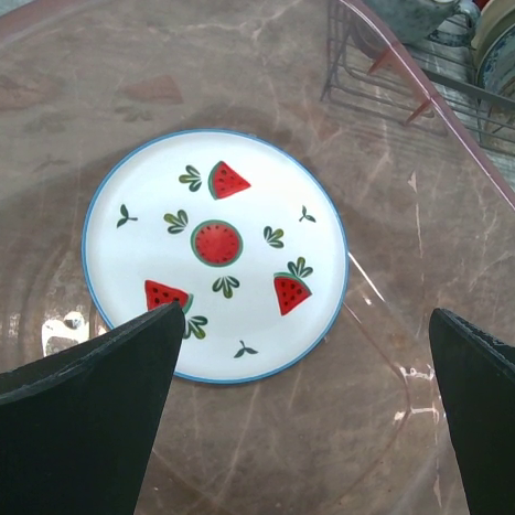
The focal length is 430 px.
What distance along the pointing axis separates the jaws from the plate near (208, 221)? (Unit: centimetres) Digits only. 16.8
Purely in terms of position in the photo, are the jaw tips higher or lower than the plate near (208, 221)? Lower.
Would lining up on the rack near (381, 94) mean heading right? Yes.
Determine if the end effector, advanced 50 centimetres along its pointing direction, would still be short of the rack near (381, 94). No.
